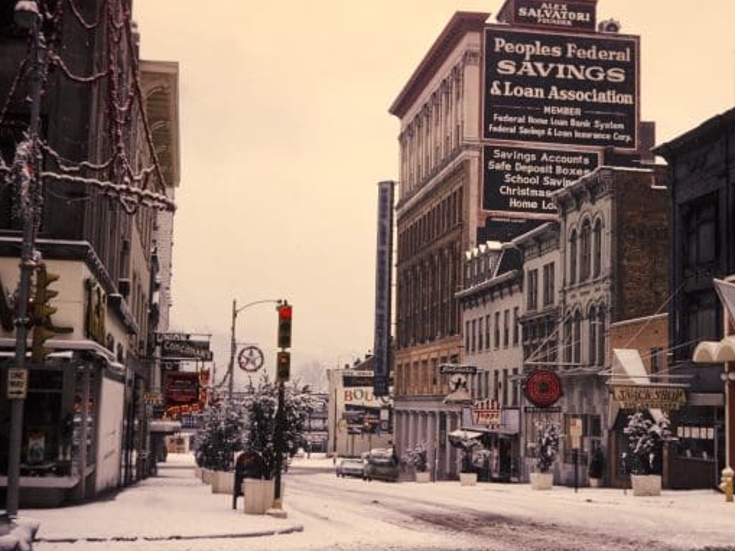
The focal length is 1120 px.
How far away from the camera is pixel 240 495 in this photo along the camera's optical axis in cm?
3033

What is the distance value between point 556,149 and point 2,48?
51.3 metres

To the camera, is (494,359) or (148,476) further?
(494,359)

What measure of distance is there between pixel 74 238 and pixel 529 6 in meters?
49.1

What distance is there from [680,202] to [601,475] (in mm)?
13665

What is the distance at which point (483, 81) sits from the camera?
6654cm

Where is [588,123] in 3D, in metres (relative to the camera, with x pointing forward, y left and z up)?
(68.59, -13.56, 9.35)

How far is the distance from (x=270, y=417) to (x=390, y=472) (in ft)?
126

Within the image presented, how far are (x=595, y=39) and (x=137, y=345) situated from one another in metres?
33.7

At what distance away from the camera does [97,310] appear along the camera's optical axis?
26835 millimetres

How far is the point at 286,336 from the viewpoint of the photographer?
2362cm

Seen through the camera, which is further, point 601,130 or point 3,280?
point 601,130

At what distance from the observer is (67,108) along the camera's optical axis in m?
24.3

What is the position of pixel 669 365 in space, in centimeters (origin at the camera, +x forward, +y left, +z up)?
(4660, -1261, -377)

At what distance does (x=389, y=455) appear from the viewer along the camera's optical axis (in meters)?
65.6

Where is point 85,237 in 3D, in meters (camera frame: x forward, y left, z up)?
(25.23, 6.33, 0.86)

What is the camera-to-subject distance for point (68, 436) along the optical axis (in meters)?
25.0

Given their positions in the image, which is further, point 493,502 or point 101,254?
point 493,502

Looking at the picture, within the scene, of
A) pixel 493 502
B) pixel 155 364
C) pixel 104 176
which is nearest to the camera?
pixel 104 176

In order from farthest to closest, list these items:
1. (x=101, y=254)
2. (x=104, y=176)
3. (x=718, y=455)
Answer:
(x=718, y=455) → (x=101, y=254) → (x=104, y=176)

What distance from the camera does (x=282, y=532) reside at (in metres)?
22.0

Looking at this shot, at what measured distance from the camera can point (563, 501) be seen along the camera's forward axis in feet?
119

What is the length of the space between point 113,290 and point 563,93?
41.4 meters
